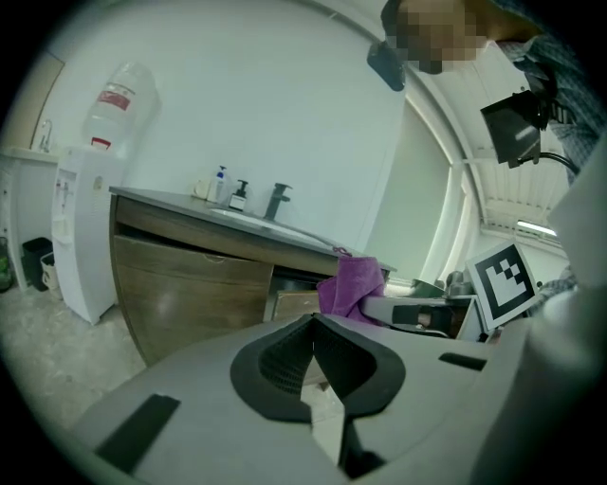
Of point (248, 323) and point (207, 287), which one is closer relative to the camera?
point (207, 287)

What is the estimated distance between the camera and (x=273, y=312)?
29.7 cm

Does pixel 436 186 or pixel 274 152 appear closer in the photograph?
pixel 274 152

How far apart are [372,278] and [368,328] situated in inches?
3.78

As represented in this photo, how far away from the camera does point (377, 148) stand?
0.857 m

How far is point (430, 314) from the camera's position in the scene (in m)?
0.101

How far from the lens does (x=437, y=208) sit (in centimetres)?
161.8

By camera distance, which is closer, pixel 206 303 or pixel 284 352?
pixel 284 352

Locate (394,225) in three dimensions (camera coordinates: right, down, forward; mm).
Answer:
(847, -160, 1278)

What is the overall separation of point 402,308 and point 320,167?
0.800m

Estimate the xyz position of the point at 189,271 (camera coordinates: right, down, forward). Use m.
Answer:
(-0.243, 0.060, 0.242)

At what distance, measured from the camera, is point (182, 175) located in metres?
0.520

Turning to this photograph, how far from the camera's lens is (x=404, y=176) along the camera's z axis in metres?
1.194

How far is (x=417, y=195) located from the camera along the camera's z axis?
4.415 feet

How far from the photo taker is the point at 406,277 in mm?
1632

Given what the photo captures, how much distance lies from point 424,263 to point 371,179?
1748mm

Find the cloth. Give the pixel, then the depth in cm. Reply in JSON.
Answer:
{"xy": [353, 284], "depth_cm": 16.9}

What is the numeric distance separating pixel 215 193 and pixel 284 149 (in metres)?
0.406
